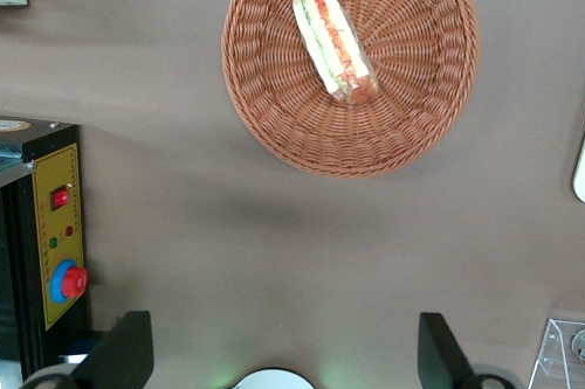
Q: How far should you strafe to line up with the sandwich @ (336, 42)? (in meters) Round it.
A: right 0.03 m
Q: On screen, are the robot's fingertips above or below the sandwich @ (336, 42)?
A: below
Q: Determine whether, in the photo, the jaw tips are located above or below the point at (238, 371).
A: above
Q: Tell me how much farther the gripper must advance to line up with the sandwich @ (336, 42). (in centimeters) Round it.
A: 33 cm
